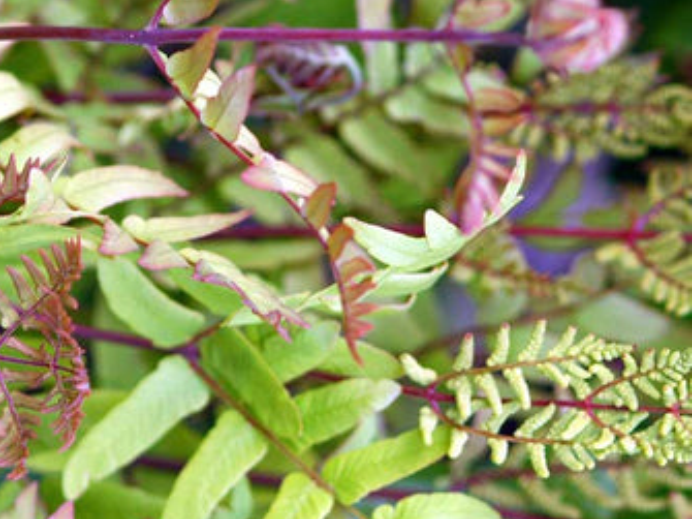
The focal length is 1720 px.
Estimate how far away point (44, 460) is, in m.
0.506
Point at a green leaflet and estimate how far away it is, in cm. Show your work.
Position in the image: (135, 424)
Edges: (65, 486), (193, 373)
Size in the image = √((193 − 65)² + (486 − 373)²) = 171 px
Physical size ≈ 4.9 cm
Distance from the camera = focal length × physical size ÷ size in the image = 1720 × 4.9 ÷ 171 = 49.3 cm
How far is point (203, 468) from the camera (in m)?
0.483
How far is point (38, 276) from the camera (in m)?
0.432
